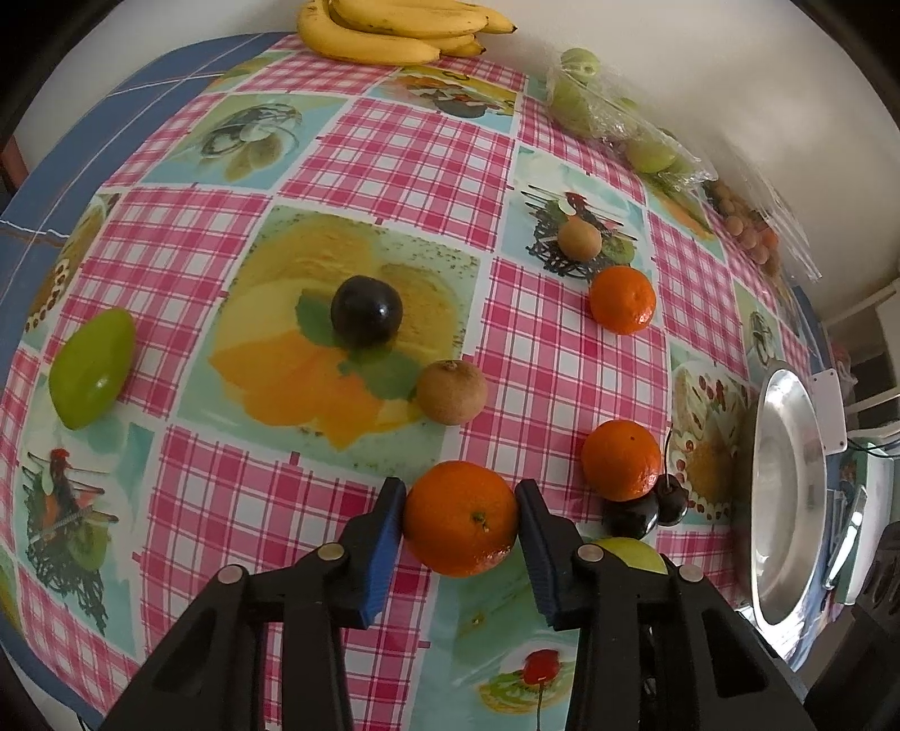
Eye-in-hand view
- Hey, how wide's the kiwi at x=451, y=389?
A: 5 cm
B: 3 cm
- B
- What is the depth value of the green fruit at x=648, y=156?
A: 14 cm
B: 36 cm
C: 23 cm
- C
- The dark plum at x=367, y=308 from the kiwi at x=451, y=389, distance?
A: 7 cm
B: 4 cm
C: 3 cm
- B
